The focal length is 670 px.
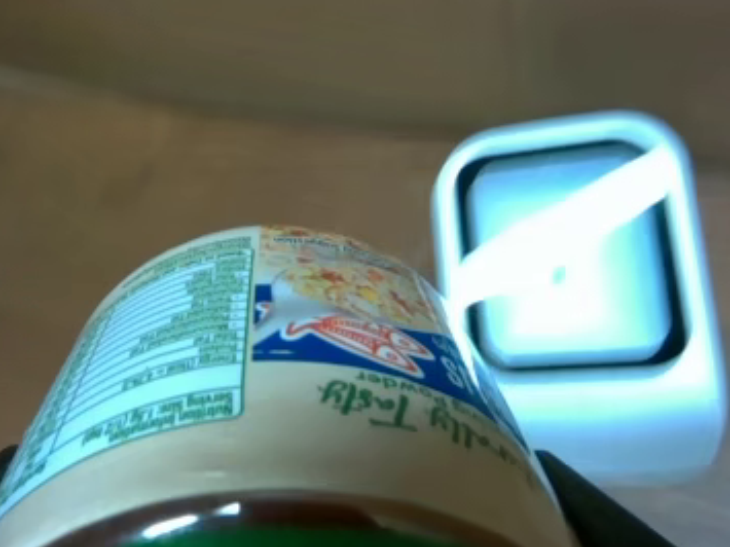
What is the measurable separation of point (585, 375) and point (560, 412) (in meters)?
0.015

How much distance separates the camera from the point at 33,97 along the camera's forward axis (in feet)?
1.669

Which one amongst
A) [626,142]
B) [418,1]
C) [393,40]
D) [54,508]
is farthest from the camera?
[393,40]

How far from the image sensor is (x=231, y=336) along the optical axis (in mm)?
76

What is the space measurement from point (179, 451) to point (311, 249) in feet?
0.135

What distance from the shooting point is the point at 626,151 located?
255mm

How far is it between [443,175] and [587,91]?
103mm

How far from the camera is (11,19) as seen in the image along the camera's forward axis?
0.465 meters

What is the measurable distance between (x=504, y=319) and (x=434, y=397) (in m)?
0.185

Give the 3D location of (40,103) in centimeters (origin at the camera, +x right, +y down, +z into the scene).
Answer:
(-26.0, -13.6, 50.3)

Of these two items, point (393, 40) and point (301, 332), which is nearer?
point (301, 332)

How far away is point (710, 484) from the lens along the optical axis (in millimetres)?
273

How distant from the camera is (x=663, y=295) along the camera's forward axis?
0.788 ft

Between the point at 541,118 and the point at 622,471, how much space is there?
6.91 inches

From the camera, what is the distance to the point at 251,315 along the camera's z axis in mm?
79

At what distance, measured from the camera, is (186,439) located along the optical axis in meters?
0.062

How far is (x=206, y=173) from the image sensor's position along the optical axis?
1.378ft

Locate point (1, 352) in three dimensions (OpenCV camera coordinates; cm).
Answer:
(-22.4, 4.9, 39.1)

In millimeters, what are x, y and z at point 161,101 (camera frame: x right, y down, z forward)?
(-148, -125, 466)

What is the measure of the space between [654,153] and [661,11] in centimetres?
6.5

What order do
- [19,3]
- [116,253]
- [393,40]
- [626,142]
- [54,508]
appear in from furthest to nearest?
[19,3] → [116,253] → [393,40] → [626,142] → [54,508]

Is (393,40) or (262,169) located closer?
(393,40)

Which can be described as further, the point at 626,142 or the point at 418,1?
the point at 418,1
